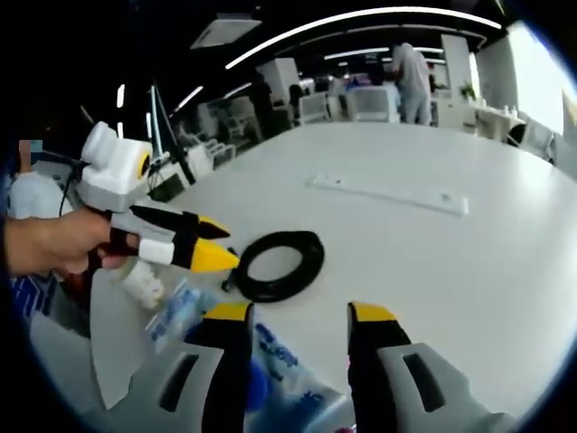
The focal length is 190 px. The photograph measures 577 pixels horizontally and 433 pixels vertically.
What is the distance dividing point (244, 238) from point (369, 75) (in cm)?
327.9

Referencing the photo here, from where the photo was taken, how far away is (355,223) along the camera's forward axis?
24.9 centimetres

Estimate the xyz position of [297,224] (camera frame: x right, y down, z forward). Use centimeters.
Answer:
(0.0, 0.6, 27.7)

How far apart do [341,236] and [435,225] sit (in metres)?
0.131

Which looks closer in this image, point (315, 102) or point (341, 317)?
point (341, 317)

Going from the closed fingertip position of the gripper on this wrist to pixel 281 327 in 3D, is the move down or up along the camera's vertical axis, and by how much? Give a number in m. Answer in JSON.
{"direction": "down", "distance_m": 0.046}

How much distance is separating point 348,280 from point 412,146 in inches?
17.39

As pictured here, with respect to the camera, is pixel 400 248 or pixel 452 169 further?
pixel 452 169

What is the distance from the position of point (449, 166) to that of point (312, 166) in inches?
12.76

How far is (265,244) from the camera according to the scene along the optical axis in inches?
9.76

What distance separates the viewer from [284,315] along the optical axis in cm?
16.8

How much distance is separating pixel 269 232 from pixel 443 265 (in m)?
0.234

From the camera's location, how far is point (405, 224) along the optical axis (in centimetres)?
22.2

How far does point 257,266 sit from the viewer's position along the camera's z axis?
9.01 inches

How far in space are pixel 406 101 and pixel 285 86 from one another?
294.9 centimetres

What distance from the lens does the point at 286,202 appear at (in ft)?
1.097

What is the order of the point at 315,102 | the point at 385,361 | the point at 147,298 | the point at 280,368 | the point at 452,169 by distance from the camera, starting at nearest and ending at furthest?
1. the point at 385,361
2. the point at 280,368
3. the point at 147,298
4. the point at 452,169
5. the point at 315,102

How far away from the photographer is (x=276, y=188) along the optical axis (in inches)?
15.23

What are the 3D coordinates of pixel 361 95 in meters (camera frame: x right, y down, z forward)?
(0.648, -1.260, 1.553)

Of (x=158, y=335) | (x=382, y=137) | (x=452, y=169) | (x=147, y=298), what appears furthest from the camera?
(x=382, y=137)

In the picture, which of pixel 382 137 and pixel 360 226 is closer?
pixel 360 226

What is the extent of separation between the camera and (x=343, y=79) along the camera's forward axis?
8.709 ft

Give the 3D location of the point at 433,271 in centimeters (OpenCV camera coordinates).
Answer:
(14.2, 5.4, 15.9)

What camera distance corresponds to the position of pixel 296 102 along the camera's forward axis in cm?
238.4

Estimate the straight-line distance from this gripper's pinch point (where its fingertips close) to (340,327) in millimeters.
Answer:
50

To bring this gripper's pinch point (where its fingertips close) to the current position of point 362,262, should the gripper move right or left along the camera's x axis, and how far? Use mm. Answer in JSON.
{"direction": "right", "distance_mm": 60}

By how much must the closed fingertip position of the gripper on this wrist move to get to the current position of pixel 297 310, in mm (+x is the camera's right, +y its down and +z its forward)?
(-11, 33, 42)
